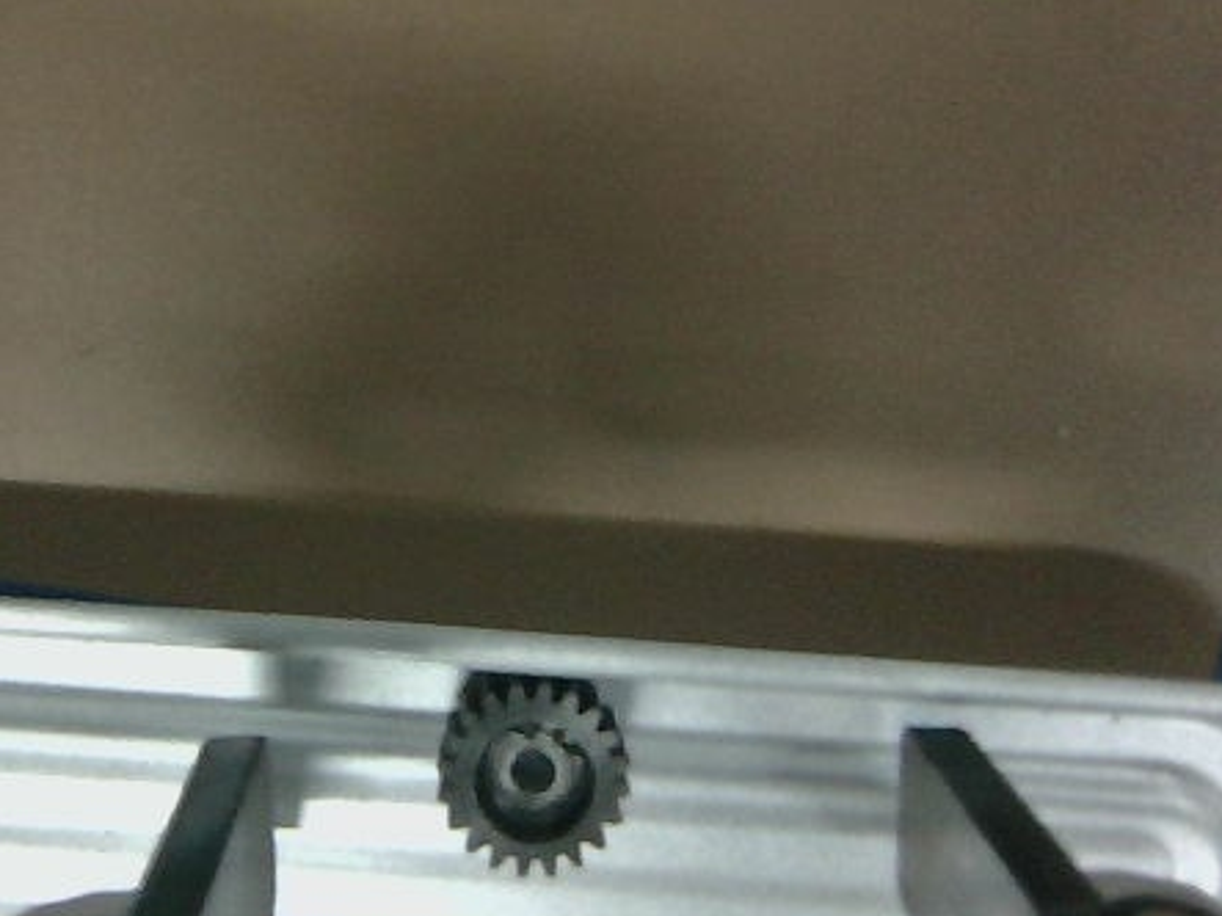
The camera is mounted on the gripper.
- Width across the small black gear, please. Answer in centimetres. Answer in a sentence.
- The width across the small black gear works out to 2.1 centimetres.
- Depth reading at the small black gear? Answer in centimetres. Answer in a sentence.
- The distance from the camera to the small black gear is 14.7 centimetres.
